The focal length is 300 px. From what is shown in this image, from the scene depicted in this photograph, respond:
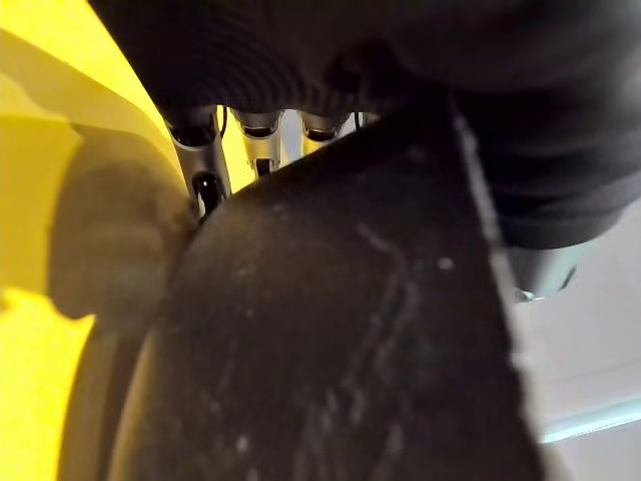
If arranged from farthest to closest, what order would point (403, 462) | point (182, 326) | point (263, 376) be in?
1. point (182, 326)
2. point (263, 376)
3. point (403, 462)

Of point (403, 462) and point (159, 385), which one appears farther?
point (159, 385)

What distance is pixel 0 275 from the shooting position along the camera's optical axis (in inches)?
2.75

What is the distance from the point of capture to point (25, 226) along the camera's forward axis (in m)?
0.08

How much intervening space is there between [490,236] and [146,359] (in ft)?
0.33

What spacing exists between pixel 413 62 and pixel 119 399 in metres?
0.12

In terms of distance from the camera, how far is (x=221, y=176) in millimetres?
119

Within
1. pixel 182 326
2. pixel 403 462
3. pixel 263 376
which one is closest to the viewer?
pixel 403 462

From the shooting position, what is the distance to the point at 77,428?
3.14 inches

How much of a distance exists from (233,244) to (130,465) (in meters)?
0.06

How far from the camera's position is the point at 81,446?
7.9 centimetres

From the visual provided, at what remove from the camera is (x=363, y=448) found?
5.0 cm

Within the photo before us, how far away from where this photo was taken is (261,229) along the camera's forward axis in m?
0.08

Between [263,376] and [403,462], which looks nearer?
[403,462]

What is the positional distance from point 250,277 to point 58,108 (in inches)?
2.93

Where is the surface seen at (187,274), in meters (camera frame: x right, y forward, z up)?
(-0.046, 0.099, -0.007)

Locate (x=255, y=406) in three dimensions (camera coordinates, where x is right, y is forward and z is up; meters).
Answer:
(-0.016, 0.068, -0.035)

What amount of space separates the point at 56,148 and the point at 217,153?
0.04 metres

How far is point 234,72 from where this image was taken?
0.07 m

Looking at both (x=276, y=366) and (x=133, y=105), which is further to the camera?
(x=133, y=105)

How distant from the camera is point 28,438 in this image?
69 millimetres

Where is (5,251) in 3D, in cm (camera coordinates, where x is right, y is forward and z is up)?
(-7.6, 7.1, 0.0)

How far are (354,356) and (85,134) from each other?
0.10 metres
